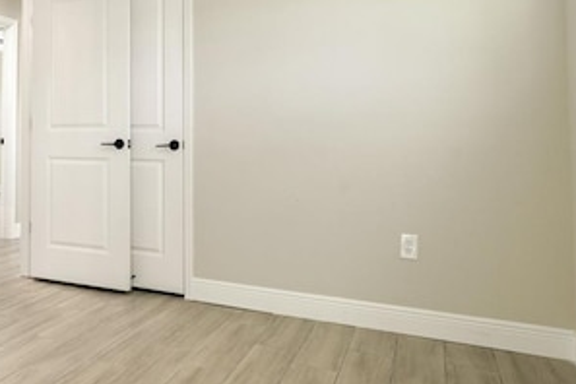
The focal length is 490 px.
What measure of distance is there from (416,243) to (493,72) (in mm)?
942

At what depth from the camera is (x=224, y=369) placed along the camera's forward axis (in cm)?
226

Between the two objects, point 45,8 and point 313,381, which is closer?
point 313,381

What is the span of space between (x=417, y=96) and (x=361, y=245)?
33.7 inches

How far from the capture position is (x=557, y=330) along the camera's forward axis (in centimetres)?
278

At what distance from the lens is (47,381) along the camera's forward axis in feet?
6.34

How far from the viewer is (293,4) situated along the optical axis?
2.91 m

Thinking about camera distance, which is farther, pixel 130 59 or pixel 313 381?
pixel 130 59

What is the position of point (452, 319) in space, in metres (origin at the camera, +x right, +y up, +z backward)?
(0.77, -0.63, -2.88)

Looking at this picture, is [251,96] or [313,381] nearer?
[313,381]

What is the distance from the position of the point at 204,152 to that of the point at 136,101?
60 cm

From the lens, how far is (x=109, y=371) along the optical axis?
82.3 inches

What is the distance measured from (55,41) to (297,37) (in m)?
1.69

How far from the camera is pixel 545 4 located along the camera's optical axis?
269 centimetres

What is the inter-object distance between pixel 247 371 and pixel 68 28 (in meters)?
2.48

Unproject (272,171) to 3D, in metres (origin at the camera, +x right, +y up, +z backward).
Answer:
(-0.13, 0.13, -3.02)

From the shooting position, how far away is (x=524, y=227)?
2.79 metres

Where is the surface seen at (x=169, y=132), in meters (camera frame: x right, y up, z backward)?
(-0.80, 0.39, -3.13)

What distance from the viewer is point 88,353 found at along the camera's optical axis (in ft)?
7.29

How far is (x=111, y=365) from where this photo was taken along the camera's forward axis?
2145 mm

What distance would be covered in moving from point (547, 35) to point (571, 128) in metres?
0.46
